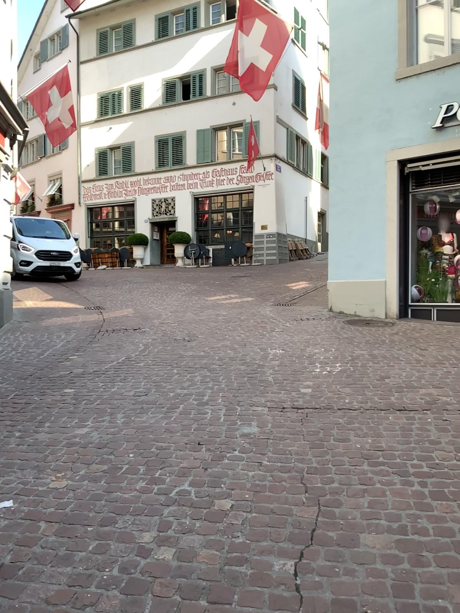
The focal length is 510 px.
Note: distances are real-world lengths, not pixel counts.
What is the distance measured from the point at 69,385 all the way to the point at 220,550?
293cm

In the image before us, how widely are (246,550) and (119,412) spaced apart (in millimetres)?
2007

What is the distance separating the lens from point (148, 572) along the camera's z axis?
6.71 ft

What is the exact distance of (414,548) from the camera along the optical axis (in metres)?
2.12

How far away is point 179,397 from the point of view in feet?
13.9

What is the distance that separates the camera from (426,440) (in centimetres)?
312

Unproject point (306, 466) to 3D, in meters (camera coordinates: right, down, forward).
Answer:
(0.42, 0.91, 2.87)

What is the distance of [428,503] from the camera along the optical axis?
244 centimetres

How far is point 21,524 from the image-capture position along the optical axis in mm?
2436

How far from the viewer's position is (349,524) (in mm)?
2309

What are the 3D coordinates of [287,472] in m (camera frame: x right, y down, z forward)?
(0.31, 0.92, 2.82)

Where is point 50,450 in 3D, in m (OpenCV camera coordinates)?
(-1.15, 0.93, 3.25)

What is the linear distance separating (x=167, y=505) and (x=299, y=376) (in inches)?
92.2

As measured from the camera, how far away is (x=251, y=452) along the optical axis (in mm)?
3090

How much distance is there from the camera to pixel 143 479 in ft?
9.23

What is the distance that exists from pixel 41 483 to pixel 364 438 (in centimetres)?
193
